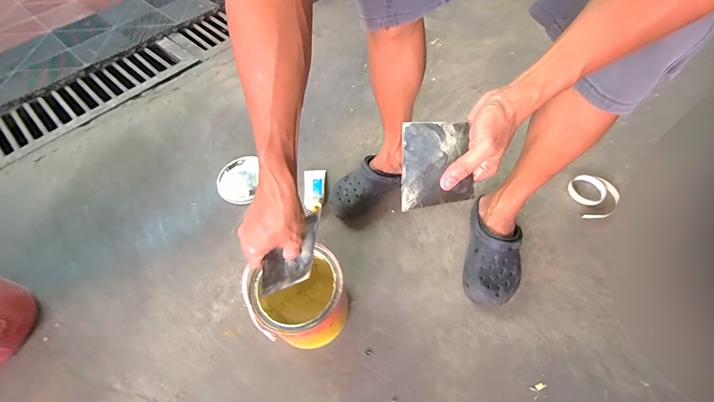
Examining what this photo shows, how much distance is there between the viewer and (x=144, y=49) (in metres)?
1.267

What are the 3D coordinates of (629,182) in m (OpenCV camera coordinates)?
(0.690, -0.046, 0.793)

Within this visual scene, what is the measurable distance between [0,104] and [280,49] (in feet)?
4.585

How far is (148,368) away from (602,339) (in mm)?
883

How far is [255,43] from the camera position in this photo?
1.003 feet

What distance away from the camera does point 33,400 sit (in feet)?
1.924

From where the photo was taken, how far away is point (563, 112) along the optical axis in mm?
465

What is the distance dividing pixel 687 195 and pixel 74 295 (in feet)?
4.453

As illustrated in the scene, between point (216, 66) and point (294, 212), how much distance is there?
3.417ft

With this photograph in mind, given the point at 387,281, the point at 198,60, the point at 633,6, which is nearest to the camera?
the point at 633,6

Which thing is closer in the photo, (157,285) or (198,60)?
(157,285)

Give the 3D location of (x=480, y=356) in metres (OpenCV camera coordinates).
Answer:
(0.239, 0.301, 0.610)

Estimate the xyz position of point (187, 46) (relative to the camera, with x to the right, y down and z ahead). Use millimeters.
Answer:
(-701, -640, 1299)

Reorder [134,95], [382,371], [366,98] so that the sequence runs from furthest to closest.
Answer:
[134,95], [366,98], [382,371]

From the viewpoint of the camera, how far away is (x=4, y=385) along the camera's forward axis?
602 millimetres

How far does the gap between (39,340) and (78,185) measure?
410 millimetres

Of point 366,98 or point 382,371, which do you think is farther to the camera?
point 366,98

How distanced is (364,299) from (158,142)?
771 mm

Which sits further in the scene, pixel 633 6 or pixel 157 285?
pixel 157 285

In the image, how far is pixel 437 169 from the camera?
0.390m

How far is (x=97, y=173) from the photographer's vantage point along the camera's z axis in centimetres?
88.2

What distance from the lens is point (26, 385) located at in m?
0.602

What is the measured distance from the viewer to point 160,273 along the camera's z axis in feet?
2.359
